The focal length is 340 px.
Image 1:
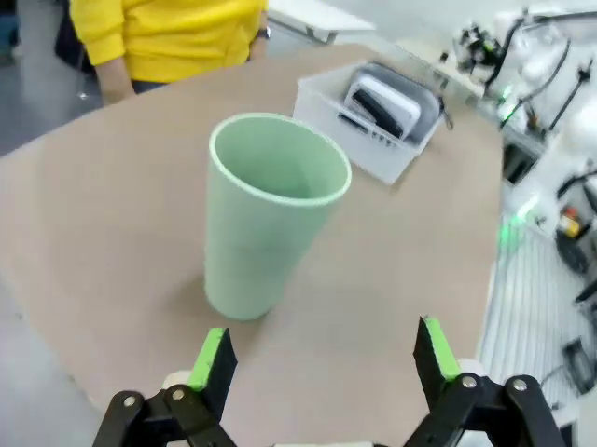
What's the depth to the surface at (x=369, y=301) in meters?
0.35 m
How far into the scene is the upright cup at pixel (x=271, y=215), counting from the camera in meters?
0.17 m
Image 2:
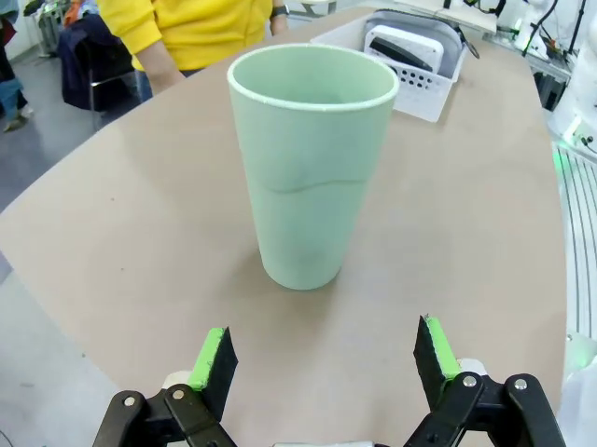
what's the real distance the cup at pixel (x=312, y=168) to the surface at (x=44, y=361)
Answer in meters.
1.45 m
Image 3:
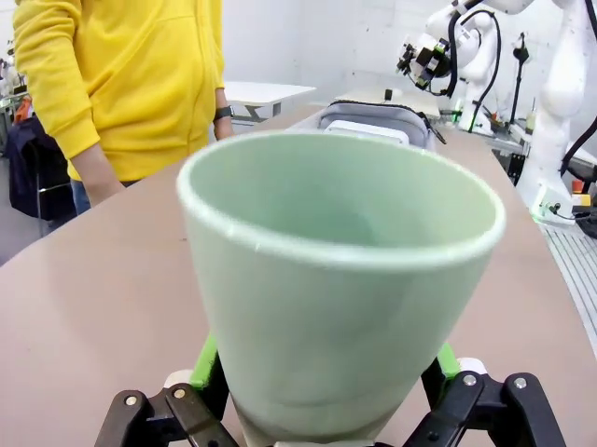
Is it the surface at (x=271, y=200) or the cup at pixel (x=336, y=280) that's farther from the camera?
the surface at (x=271, y=200)
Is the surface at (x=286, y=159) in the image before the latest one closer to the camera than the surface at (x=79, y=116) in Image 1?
yes
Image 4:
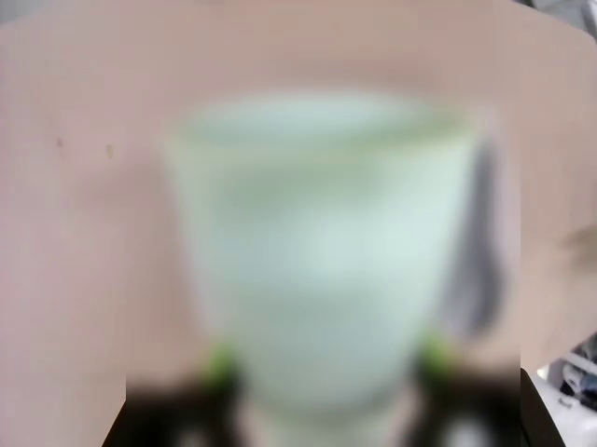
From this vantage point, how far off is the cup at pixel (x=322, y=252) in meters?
0.30 m
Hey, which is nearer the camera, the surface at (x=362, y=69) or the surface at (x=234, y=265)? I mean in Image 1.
the surface at (x=234, y=265)
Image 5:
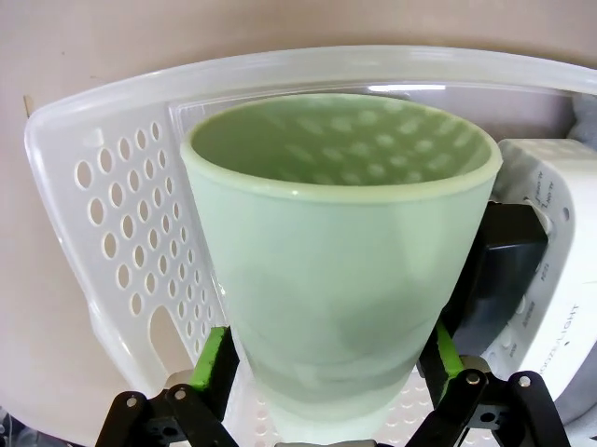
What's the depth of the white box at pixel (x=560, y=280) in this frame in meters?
0.10 m
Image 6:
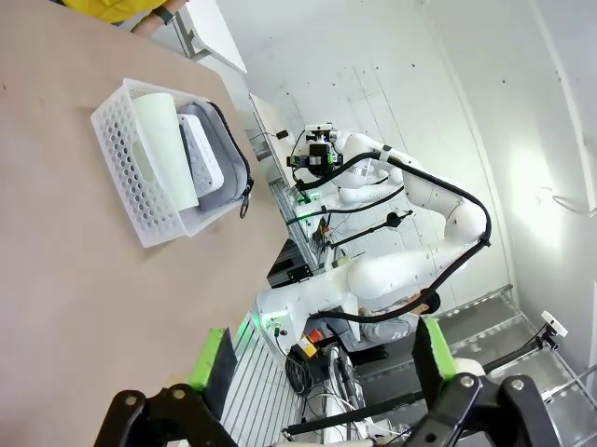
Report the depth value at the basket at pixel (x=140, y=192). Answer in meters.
0.38 m
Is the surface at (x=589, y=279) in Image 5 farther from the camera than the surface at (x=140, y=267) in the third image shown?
no
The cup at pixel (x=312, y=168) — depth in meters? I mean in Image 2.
0.16 m
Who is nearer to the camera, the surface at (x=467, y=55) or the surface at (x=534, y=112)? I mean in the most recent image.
the surface at (x=534, y=112)
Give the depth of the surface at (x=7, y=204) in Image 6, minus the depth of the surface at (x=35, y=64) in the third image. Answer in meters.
-0.14 m
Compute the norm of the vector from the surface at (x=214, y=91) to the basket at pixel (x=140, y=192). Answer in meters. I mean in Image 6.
0.62 m
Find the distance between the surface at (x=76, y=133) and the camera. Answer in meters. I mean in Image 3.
0.45 m
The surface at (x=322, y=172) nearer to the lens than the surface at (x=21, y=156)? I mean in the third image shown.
yes
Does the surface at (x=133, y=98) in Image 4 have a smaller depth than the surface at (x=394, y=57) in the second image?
yes
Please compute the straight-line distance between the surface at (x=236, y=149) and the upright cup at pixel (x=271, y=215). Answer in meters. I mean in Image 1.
0.08 m
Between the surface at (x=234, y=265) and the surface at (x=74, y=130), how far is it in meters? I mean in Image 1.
0.35 m
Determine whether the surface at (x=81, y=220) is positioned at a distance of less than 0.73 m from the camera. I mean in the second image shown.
yes
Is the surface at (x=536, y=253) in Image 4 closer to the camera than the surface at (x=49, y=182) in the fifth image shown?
no
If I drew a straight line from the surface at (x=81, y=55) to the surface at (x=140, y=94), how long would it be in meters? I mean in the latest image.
0.12 m
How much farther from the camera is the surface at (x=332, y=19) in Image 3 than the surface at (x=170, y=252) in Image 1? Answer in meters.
2.70 m
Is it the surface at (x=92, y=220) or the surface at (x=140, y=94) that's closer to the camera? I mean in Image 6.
the surface at (x=92, y=220)
